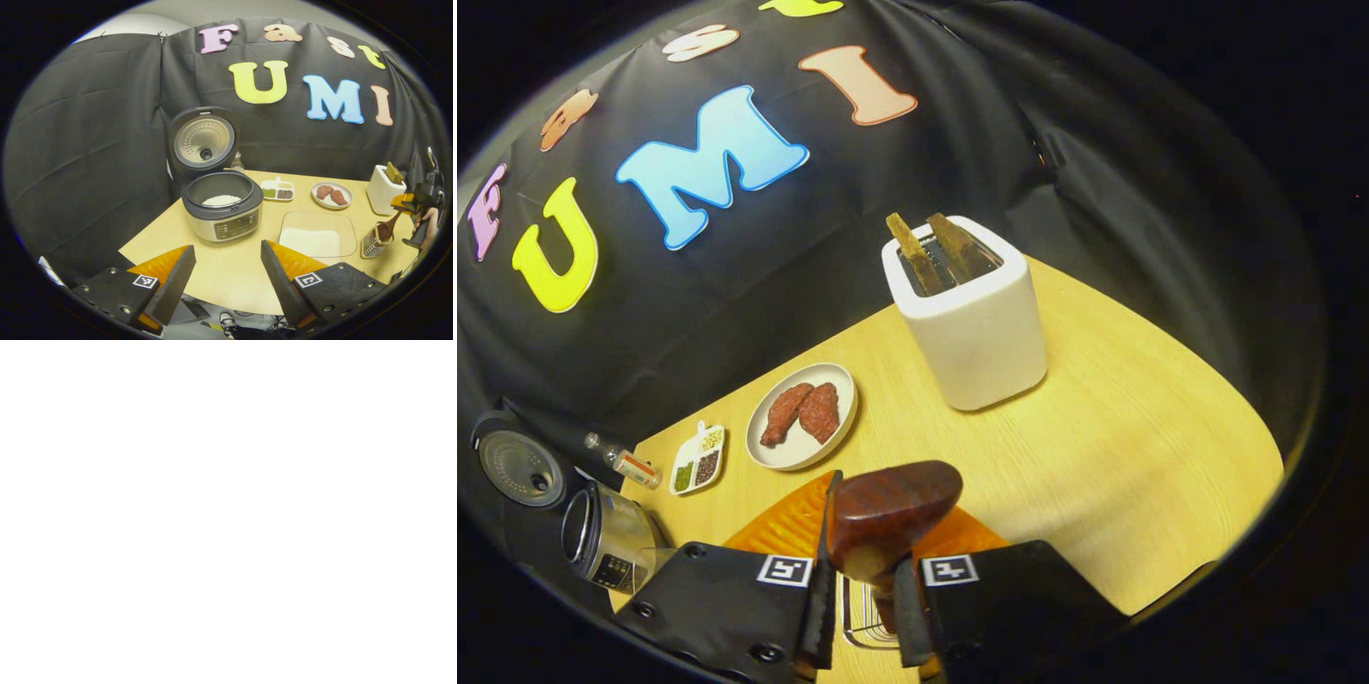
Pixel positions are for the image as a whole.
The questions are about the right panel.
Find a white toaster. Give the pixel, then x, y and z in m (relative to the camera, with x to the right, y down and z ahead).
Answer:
[966,323], at (0.043, -0.017, 0.238)

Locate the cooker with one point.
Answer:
(609, 542)

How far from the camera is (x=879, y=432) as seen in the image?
34.8 centimetres

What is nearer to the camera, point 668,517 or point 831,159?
point 668,517

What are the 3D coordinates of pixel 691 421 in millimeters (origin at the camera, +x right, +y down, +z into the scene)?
(-499, 211, 535)

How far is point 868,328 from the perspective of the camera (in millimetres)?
546

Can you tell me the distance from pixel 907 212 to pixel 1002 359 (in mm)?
468

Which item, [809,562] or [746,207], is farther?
[746,207]

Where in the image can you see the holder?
(861,612)

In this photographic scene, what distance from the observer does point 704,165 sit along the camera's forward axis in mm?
387

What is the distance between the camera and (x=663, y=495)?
375mm

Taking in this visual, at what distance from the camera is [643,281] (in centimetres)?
43.2

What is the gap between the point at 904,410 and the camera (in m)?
0.36

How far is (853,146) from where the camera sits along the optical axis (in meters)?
0.49

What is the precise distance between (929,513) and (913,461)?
25.8 centimetres

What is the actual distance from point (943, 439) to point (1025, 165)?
71.1 centimetres

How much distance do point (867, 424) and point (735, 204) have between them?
1.687 ft

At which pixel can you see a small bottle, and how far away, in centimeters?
[625,463], 34.5 centimeters

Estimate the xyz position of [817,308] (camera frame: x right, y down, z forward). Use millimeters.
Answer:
(-198, -81, 611)

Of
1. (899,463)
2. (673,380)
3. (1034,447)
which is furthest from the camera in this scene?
(673,380)

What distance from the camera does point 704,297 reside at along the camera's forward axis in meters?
0.51
